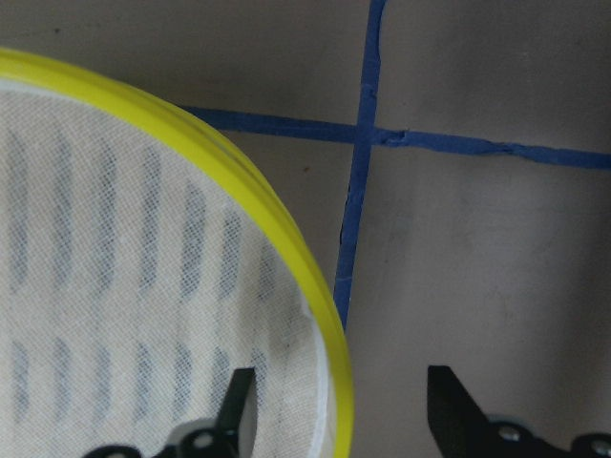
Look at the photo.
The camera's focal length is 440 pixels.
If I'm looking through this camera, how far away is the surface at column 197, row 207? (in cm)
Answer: 15.4 cm
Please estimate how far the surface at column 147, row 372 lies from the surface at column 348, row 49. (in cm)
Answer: 18.5 cm
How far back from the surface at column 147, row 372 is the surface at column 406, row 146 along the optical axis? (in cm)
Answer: 7.7 cm
